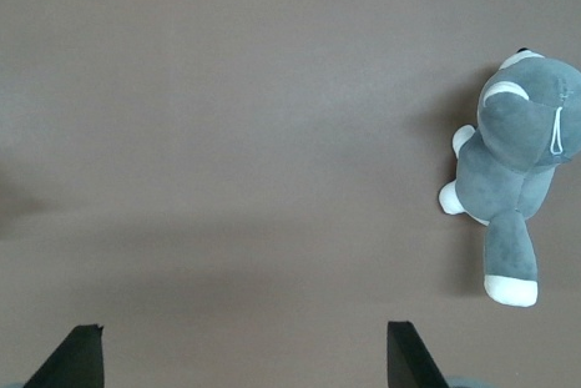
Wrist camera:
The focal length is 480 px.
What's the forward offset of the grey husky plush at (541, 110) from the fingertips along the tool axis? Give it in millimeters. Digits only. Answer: 305
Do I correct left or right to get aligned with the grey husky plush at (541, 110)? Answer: right
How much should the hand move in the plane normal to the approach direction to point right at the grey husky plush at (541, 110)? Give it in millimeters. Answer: 268 right, 68 up
